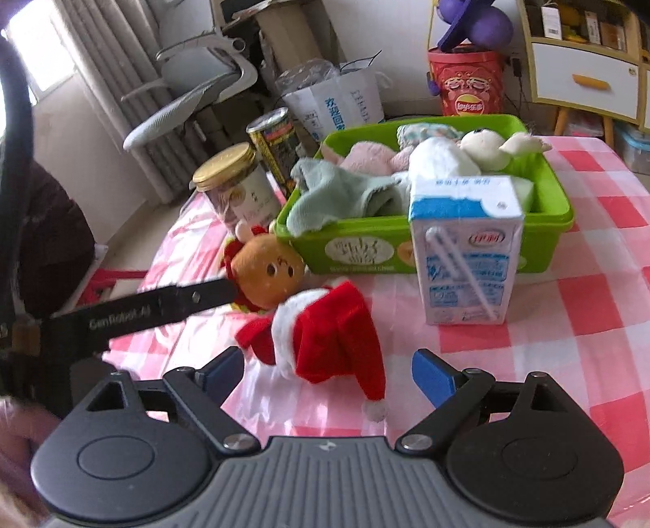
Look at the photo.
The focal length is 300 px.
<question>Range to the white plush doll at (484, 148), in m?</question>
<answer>0.237 meters.</answer>
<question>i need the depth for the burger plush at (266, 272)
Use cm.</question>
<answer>24.5 centimeters.</answer>
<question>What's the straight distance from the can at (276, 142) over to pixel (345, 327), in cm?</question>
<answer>24.5 centimeters.</answer>
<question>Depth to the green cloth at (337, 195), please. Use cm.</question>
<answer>24.6 centimeters.</answer>
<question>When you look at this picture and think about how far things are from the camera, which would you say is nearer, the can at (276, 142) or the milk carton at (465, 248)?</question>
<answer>The milk carton.</answer>
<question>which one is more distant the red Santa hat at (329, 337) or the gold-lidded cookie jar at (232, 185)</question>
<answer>The gold-lidded cookie jar.</answer>
